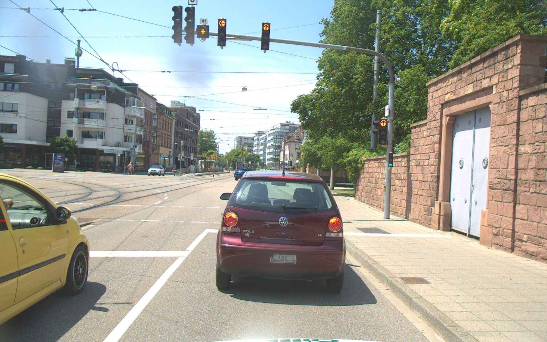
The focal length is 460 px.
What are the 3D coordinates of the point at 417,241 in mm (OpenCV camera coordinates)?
(2954, 1479, 9745)

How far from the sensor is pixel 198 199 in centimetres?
2138

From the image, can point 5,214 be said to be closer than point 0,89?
Yes

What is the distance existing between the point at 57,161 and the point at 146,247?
57799 mm

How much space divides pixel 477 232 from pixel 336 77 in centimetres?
1435

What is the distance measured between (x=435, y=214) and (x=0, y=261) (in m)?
10.9

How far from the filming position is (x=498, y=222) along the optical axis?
9.08 metres

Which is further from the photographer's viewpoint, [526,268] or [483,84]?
[483,84]

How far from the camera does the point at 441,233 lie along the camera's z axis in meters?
11.4

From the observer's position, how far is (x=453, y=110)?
11.7 metres

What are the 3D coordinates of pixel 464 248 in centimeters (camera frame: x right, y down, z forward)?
(364, 148, 898)

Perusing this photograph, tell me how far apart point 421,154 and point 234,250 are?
9.92 m

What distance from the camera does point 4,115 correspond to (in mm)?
63940

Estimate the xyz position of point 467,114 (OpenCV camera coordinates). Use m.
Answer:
(4.71, -1.28, 11.40)

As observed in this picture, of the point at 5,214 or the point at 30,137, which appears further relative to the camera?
the point at 30,137

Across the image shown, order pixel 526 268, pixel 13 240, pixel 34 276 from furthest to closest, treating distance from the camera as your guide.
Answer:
pixel 526 268
pixel 34 276
pixel 13 240

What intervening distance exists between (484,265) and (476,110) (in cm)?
488

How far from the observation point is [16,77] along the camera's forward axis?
210ft

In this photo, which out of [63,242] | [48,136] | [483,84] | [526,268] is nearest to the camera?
[63,242]

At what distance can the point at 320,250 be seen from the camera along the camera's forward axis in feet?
17.5

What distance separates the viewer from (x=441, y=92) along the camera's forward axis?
1245cm

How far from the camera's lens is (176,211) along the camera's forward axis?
15.4 metres

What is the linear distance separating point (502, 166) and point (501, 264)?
101 inches
